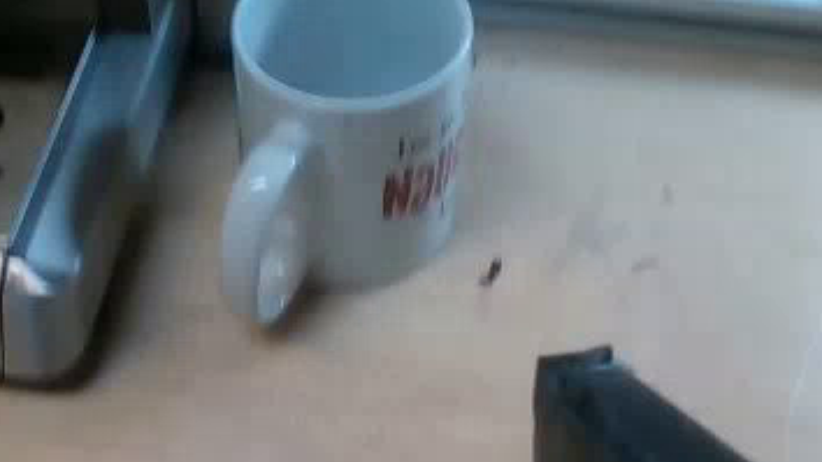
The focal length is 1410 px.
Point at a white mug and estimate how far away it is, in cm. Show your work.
Location: (351, 35)
Opposite edges: (239, 128), (457, 139)
Size in the image = sqrt((457 - 239)^2 + (139 - 128)^2) = 218 px
Physical size: about 7.4 cm
Depth = focal length * physical size / size in the image = 1410 * 7.4 / 218 = 47.9 cm
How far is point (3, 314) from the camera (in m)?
0.471
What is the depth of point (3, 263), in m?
0.469
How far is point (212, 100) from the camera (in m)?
0.591
